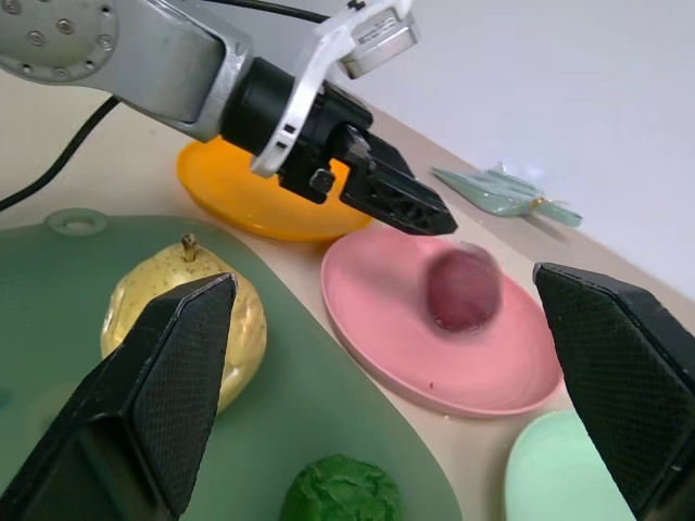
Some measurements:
The yellow ball @ (245, 339) closer than 9 inches to the lens? (Y/N)
Answer: Y
what depth is the green ball @ (342, 491) at
Round it.
Answer: 6 inches
How far away from the viewer does pixel (104, 331) sit? Round it.
Answer: 7 inches
So how far away from us is the maroon ball @ (465, 287) in this picture? Round it.
Answer: 13 inches
